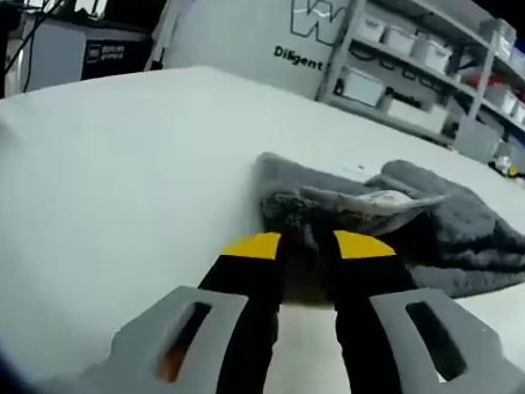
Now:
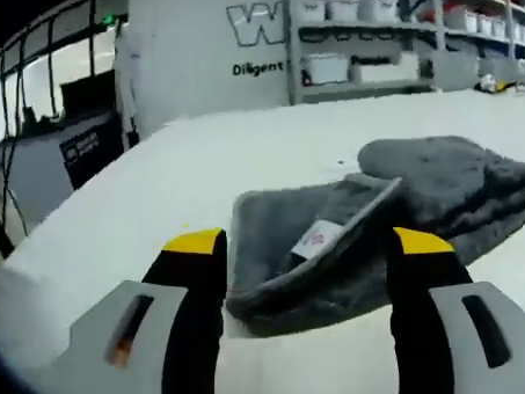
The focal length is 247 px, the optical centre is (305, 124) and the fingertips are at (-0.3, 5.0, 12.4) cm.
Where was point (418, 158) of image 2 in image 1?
[439, 190]
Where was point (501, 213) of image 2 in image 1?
[495, 267]
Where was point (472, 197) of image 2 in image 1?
[481, 239]
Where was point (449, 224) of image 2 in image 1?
[456, 253]
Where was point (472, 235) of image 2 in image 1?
[467, 273]
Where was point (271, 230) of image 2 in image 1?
[297, 194]
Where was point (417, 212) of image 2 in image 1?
[438, 230]
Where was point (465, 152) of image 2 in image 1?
[477, 204]
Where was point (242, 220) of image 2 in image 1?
[266, 173]
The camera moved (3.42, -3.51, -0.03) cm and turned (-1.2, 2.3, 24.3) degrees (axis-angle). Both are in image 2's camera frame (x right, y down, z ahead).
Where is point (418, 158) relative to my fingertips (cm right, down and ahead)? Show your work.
Match in image 1: (439, 190)
Lens distortion: noticeable, but triangulation still works here
With the camera's turn undone = (439, 190) rotated by (1.2, -2.3, -24.3) degrees = (440, 126)
Shift in y = 126 − 158 = -32 px
Pixels from centre = 126 − 124 = 2 px
Depth = (focal length × move down − pixels from centre × move ahead) ÷ shift = (247 × (-3.51) − 2 × (-0.03)) ÷ (-32) = (-866.97 − (-0.06)) ÷ (-32) = -866.91 ÷ (-32) = 27.1 cm
Right of the camera ≈ 13.6 cm
Down from the camera ≈ 4.0 cm
Offset = (right, down, depth) − fingertips = (13.6, 4.0, 27.1) − (-0.3, 5.0, 12.4) = (13.9, -1.0, 14.7) cm
Would closing now pinch that exact spot? no
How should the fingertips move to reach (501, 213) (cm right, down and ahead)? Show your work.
Match in image 1: (495, 267)
Lens distortion: too large to triangulate
Depth ≈ 15.8 cm
Right of the camera ≈ 17.6 cm
Down from the camera ≈ 8.1 cm
Offset = (right, down, depth) − fingertips = (17.6, 8.1, 15.8) − (-0.3, 5.0, 12.4) = (17.9, 3.1, 3.4) cm
Would closing now pinch that exact spot? no
